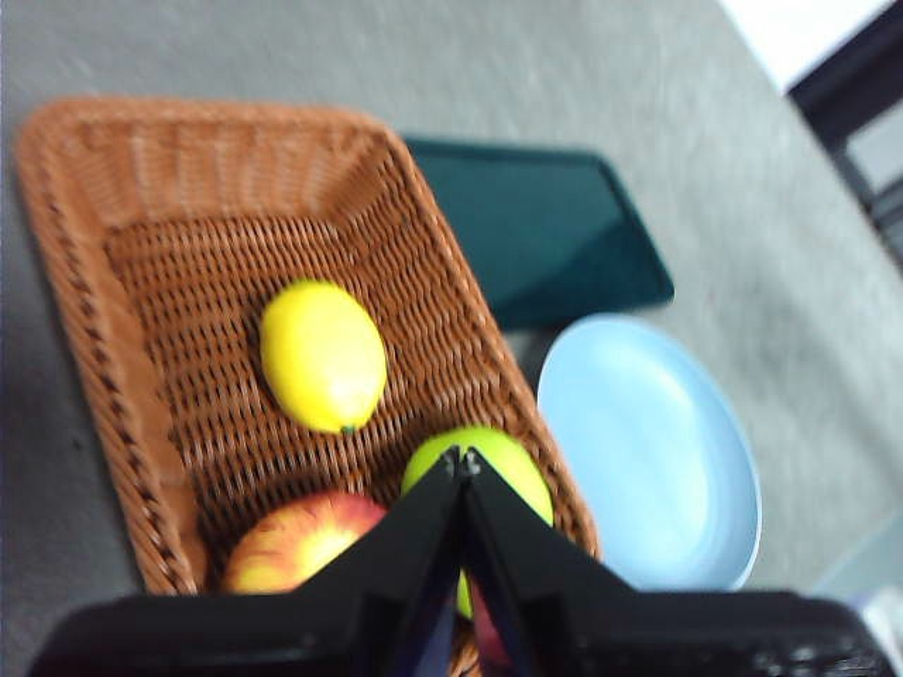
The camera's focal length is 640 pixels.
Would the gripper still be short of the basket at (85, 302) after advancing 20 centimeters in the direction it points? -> No
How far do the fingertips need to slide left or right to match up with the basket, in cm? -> left by 14.3
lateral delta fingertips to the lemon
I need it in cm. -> left by 6.3
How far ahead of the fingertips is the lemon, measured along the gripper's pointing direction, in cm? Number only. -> 15.3
